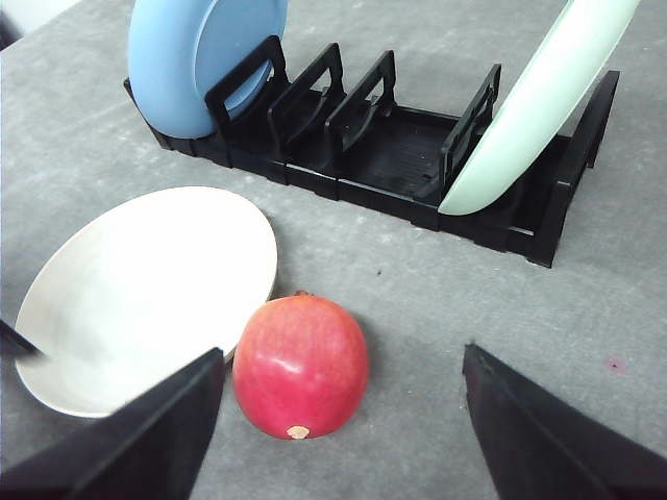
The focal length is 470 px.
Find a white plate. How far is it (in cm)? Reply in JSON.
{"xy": [137, 282], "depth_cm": 39.1}
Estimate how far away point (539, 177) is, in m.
0.32
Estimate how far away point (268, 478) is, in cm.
27.4
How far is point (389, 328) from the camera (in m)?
0.32
